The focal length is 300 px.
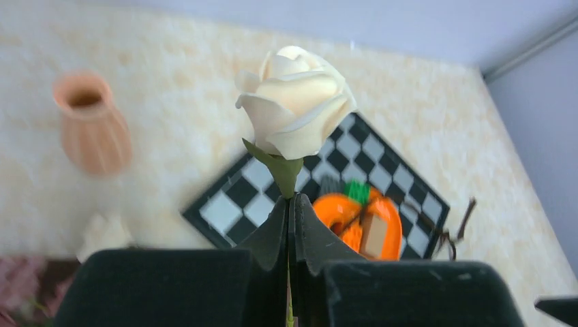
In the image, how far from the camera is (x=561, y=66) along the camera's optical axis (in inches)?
27.06

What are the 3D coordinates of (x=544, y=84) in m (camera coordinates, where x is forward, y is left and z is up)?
(0.717, -0.619, 0.196)

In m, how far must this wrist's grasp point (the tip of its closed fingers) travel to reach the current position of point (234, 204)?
0.217

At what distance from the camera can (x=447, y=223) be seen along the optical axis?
0.529 m

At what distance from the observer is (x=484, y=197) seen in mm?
602

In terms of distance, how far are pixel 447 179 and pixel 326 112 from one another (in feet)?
1.804

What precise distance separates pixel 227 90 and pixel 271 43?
0.134 meters

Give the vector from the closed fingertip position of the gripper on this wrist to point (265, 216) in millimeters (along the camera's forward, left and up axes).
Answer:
(214, 35, -46)

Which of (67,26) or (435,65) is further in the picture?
(435,65)

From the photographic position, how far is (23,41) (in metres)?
0.335

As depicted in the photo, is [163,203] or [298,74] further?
[163,203]

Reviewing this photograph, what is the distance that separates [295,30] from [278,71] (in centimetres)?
46.4

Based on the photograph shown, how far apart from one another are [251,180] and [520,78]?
793mm

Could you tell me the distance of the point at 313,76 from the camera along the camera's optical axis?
0.342ft

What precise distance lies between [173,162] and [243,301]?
0.357 metres

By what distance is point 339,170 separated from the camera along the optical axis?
1.435 ft

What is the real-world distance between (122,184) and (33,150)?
9.1cm

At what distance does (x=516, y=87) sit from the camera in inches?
30.36

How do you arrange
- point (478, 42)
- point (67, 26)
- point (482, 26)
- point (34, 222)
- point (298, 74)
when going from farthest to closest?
point (478, 42) > point (482, 26) > point (67, 26) > point (34, 222) > point (298, 74)

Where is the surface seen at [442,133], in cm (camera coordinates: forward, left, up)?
(61.7, -31.2, 6.3)

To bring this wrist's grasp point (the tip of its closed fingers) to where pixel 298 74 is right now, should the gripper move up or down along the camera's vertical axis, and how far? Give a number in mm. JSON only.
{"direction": "up", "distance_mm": 51}

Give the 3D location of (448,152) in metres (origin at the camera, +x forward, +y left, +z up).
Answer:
(0.603, -0.318, 0.023)

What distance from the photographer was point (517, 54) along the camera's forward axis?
2.473 ft

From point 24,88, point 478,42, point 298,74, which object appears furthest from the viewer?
point 478,42

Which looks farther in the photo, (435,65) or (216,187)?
(435,65)

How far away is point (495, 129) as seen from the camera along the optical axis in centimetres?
72.0

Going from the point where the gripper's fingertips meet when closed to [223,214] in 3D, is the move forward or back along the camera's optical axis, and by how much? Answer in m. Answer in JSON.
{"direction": "forward", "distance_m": 0.194}
